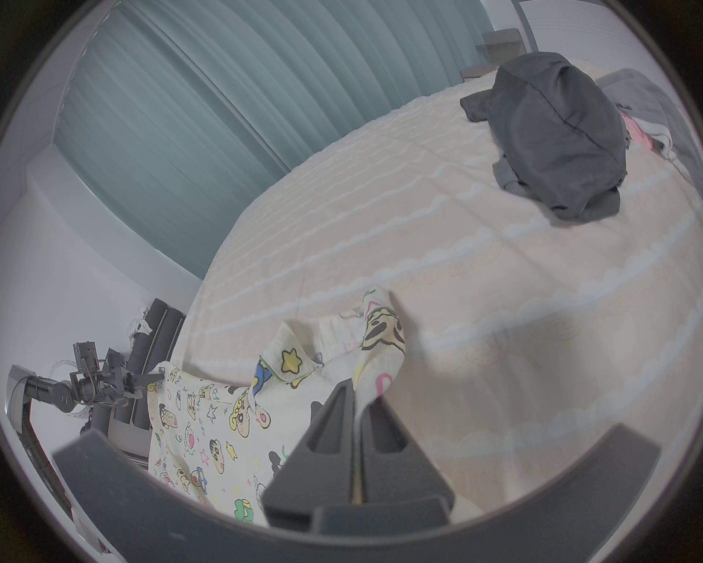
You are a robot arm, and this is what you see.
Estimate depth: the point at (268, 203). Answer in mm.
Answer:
Roughly 744 millimeters from the viewpoint.
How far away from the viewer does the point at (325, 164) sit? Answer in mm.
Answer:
610 millimeters, roughly.
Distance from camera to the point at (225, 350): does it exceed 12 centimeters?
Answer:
Yes.
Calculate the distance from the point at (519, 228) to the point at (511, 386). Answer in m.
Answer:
They're about 0.133 meters apart.
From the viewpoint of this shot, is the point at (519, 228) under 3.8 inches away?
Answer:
No.
